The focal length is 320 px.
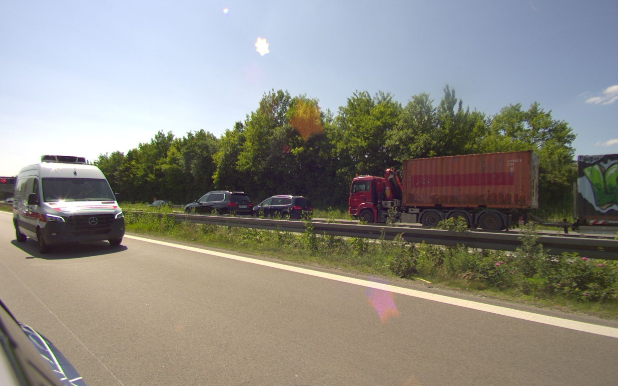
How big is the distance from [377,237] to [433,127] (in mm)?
25395

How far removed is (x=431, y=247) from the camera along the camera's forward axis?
7.63 meters

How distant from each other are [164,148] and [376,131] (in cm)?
4808

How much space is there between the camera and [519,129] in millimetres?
32162

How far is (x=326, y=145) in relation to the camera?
3707 centimetres

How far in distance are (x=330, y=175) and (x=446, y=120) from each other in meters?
13.6

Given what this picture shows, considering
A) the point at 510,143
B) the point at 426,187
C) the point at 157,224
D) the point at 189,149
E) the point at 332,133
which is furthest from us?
the point at 189,149

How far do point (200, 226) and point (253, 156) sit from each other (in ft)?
99.3

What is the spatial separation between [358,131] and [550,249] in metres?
30.7

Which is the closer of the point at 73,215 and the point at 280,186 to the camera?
the point at 73,215

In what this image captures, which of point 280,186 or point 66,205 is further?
point 280,186

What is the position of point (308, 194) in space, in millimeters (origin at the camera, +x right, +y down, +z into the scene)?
(548, 270, 41330)

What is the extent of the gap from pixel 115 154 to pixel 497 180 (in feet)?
274

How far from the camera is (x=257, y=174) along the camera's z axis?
1969 inches

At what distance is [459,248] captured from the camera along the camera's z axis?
22.1ft

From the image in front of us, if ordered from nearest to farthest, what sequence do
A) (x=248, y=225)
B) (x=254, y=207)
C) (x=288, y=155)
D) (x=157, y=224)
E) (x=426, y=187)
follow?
(x=248, y=225), (x=157, y=224), (x=254, y=207), (x=426, y=187), (x=288, y=155)

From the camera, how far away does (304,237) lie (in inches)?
375

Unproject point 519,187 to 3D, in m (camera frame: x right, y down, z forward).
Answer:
(9.76, -0.22, 14.53)

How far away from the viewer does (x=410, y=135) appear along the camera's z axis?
2937 cm

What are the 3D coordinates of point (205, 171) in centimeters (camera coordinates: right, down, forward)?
(-1612, -315, 5220)

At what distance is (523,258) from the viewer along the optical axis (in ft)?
18.4

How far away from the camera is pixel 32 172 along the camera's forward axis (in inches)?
453

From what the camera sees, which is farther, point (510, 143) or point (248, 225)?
point (510, 143)
